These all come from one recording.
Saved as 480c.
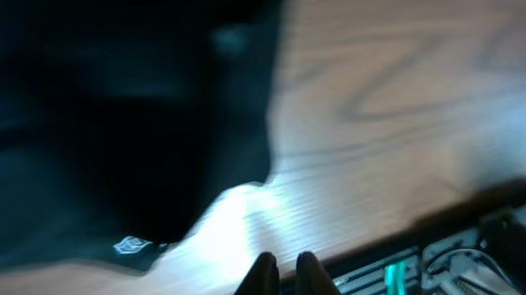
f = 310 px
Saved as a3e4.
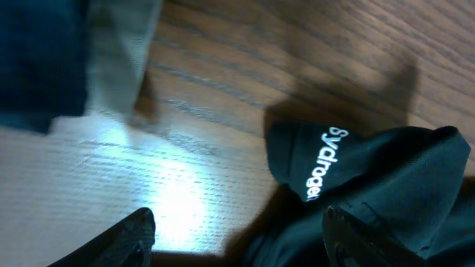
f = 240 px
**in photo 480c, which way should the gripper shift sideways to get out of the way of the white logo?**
right

